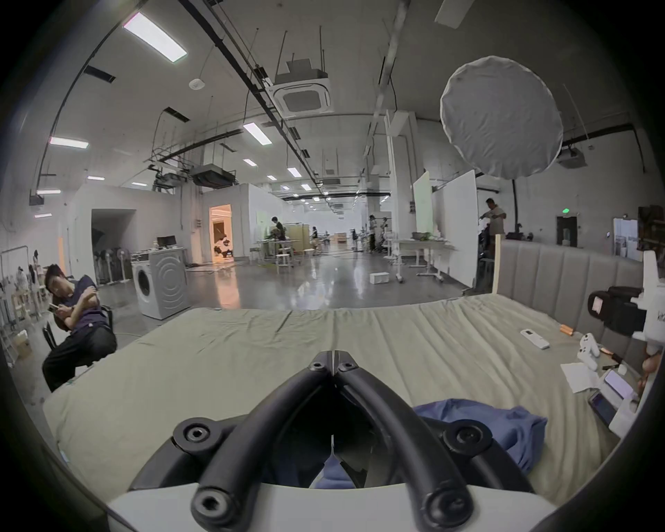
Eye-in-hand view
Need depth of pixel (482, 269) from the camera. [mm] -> 2772 millimetres.
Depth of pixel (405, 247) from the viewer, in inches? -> 133.5 inches.
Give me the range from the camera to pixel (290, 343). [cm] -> 69.7 centimetres.
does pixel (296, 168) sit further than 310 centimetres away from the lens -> Yes.
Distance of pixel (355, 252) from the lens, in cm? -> 718.6 centimetres.
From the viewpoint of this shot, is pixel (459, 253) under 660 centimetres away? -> Yes.
